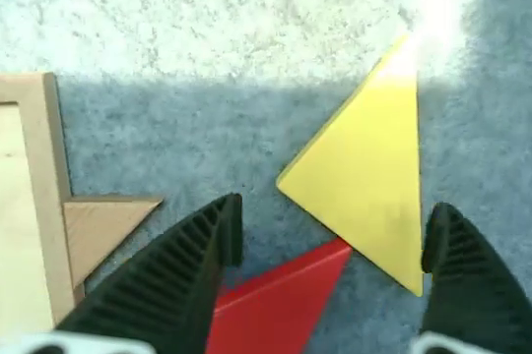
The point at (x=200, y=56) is 0.0 centimetres above the table.
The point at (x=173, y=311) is 7.9 centimetres above the table.
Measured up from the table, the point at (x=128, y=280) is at 7.2 centimetres.
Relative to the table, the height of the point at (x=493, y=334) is 8.4 centimetres.
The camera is 15.2 centimetres above the table.
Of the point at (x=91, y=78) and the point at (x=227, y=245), the point at (x=91, y=78) is lower.
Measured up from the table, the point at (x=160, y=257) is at 6.4 centimetres.
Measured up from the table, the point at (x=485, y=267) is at 6.6 centimetres.
